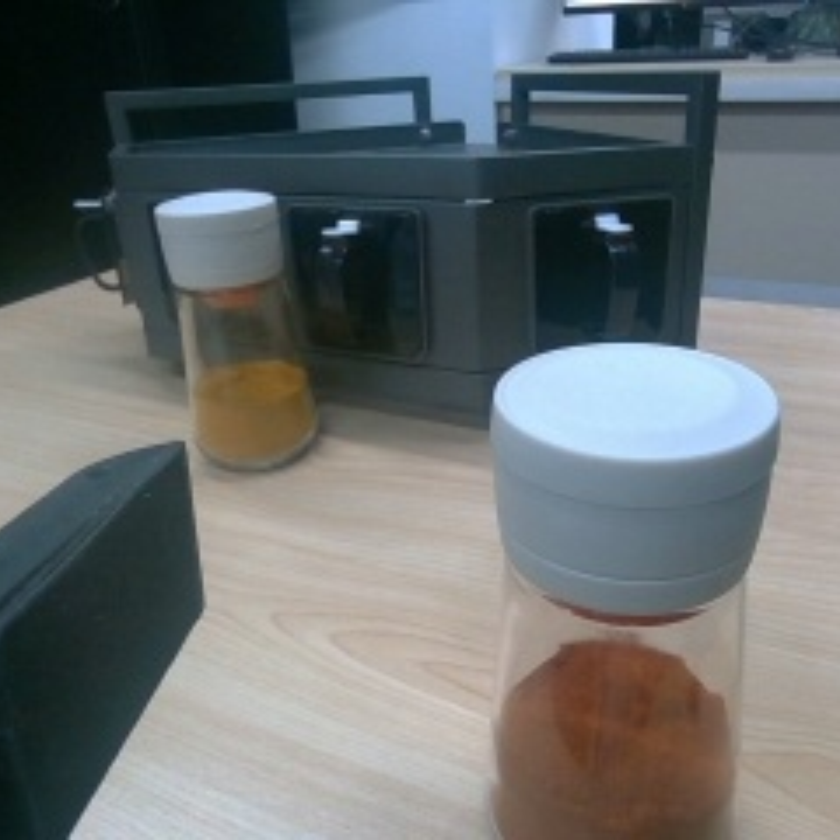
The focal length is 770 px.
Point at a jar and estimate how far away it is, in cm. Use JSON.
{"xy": [250, 400], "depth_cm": 41.6}
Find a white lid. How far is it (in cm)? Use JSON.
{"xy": [215, 225], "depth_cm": 37.8}
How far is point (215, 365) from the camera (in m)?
0.408
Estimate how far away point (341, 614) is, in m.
0.317
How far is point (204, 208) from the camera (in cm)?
39.0
